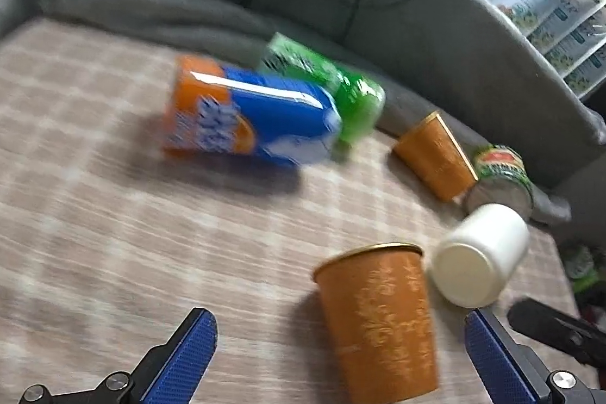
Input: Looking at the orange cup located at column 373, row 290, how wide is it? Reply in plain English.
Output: Maybe 5.5 cm.
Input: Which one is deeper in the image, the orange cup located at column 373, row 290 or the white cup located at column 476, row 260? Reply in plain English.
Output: The white cup is further.
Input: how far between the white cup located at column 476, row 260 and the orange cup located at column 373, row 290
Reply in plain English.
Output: It's about 11.8 cm.
